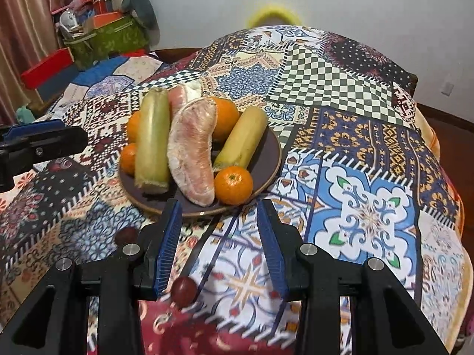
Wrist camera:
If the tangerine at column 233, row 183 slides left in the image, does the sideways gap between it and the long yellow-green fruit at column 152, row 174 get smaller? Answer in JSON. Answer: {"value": "yes"}
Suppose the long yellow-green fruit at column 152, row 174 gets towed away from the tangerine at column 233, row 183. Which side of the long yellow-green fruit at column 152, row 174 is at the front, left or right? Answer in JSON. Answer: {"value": "left"}
